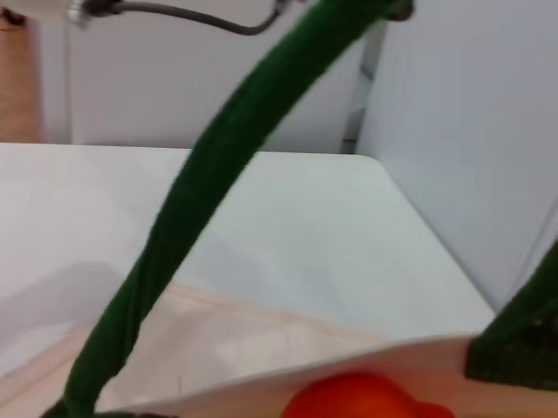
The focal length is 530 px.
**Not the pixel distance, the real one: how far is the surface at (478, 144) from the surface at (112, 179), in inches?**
15.5 inches

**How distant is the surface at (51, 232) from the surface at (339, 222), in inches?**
11.5 inches

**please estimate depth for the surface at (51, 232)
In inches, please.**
19.5 inches

